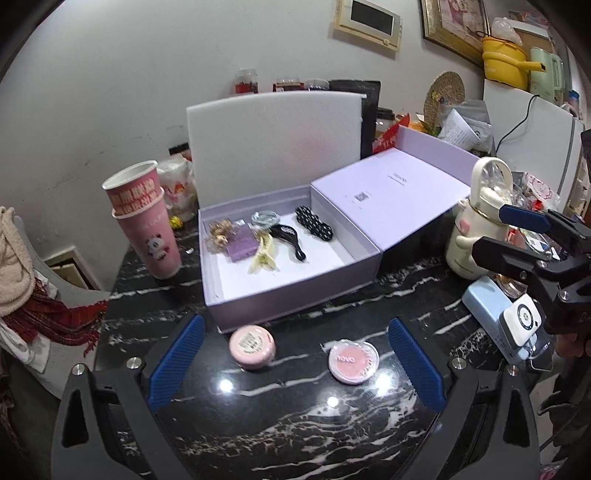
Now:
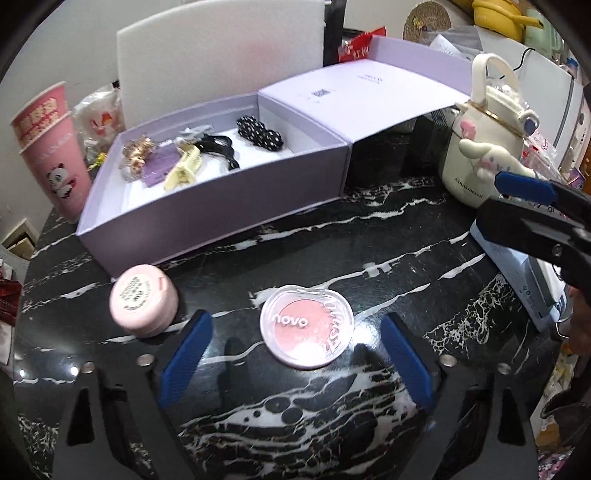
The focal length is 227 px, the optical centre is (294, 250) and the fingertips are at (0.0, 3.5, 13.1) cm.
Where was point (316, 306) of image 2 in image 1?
[359, 351]
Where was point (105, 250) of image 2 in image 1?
[223, 314]
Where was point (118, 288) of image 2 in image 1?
[236, 339]
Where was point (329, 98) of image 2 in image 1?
[368, 203]
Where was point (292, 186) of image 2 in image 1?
[345, 279]
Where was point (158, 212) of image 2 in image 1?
[264, 297]
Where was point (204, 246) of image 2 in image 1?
[289, 315]
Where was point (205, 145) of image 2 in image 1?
[274, 231]
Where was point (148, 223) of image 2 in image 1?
[259, 302]
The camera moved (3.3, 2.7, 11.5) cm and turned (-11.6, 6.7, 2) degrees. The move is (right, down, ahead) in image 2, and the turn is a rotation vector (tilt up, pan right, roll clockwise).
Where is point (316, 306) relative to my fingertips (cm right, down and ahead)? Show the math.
Match in image 1: (359, 351)
Lens distortion: too large to triangulate
Estimated depth ≈ 13.3 cm
Right of the camera = (x − centre x) × depth / focal length = (316 − 294) × 13.3 / 227 = 1.3 cm
Down from the camera = (y − centre y) × depth / focal length = (306 − 250) × 13.3 / 227 = 3.3 cm
From the fingertips = (right, down, depth) − fingertips = (1.3, 3.3, 13.3) − (0.0, 3.5, 13.1) = (1.3, -0.2, 0.2) cm
Would closing now pinch that exact spot? yes
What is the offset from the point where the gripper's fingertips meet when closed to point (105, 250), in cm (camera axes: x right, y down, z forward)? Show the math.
Match in image 1: (223, 314)
Lens distortion: too large to triangulate
Estimated depth ≈ 12.3 cm
Right of the camera ≈ -13.9 cm
Down from the camera ≈ 0.1 cm
From the fingertips = (right, down, depth) − fingertips = (-13.9, 0.1, 12.3) − (0.0, 3.5, 13.1) = (-13.9, -3.4, -0.8) cm
Would closing now pinch that exact spot? no
